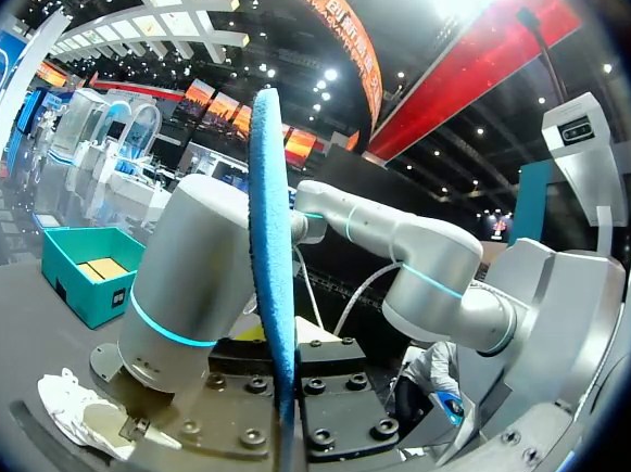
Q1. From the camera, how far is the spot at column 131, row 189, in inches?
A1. approx. 143 inches

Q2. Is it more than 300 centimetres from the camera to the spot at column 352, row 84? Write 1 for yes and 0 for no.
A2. 1

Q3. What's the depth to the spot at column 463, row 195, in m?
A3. approx. 6.35 metres

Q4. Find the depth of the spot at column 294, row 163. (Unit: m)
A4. approx. 6.47 metres

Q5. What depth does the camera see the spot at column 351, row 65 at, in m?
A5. approx. 3.96 metres

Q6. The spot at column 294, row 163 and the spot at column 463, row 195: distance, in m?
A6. approx. 5.53 metres

